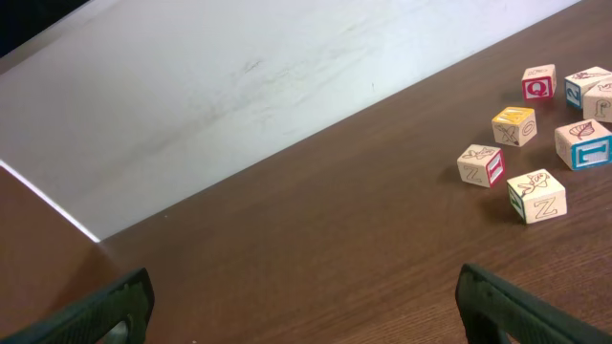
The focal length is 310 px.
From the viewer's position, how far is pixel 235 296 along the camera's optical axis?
1.180 ft

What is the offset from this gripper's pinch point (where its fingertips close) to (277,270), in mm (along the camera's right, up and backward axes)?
(-33, -81, -267)

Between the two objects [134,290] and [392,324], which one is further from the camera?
[392,324]

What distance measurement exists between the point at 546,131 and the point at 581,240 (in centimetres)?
15.7

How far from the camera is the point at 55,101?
1.871ft

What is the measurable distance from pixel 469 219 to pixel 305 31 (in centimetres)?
41.9

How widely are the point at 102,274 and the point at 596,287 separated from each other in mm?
690

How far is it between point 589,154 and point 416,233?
6.50 inches

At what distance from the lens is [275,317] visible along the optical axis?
30.9 centimetres

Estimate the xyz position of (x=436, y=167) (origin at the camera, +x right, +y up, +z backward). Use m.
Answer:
(0.158, 0.007, -0.377)

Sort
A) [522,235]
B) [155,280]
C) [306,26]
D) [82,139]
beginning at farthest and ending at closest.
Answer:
[82,139], [306,26], [155,280], [522,235]

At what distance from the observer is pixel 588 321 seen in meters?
0.19

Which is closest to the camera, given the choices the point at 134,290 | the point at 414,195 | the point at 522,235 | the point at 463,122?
the point at 134,290

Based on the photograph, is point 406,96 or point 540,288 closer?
point 540,288

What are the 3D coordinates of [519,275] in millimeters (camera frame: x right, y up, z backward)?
(161, -78, -233)

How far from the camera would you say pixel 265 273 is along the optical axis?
1.206ft

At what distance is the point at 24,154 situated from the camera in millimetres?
612

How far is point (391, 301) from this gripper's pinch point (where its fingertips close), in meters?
0.20

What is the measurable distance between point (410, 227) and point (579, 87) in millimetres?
236

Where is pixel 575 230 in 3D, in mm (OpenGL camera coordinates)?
(210, -45, -241)

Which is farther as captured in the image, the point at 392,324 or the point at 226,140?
the point at 226,140

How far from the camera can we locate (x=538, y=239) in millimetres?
248

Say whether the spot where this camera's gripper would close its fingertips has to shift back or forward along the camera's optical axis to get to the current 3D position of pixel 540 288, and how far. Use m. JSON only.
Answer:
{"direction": "forward", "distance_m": 0.124}

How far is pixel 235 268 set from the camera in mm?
404

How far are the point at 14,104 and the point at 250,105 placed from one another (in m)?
0.43

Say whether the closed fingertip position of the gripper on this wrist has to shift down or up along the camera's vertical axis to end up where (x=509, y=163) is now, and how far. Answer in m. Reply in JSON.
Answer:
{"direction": "up", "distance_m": 0.044}

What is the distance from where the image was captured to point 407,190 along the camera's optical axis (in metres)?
0.37
